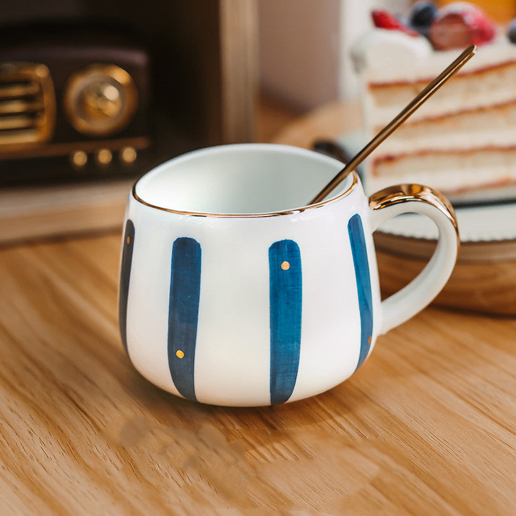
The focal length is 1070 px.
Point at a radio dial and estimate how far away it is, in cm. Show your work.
Pixel: (100, 100)
Opposite edges: (69, 121), (131, 78)
Span in the image = √((131 − 69)² + (121 − 78)²) = 75 px
Real span ≈ 3.9 cm
Distance = focal length × real span ÷ span in the image = 1070 × 3.9 ÷ 75 = 55.6 cm
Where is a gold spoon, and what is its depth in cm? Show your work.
Pixel: (397, 122)
Opposite edges: (309, 203), (475, 46)
Span in the image = √((475 − 309)² + (203 − 46)²) = 228 px
Real span ≈ 8.3 cm
Distance = focal length × real span ÷ span in the image = 1070 × 8.3 ÷ 228 = 39.0 cm
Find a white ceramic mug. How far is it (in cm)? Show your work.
Pixel: (261, 273)
Opposite edges: (119, 298), (457, 239)
Span in the image = √((457 − 119)² + (298 − 239)²) = 343 px
Real span ≈ 12.4 cm
Distance = focal length × real span ÷ span in the image = 1070 × 12.4 ÷ 343 = 38.7 cm
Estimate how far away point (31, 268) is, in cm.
53.3
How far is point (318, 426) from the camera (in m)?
0.403
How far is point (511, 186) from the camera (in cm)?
50.5
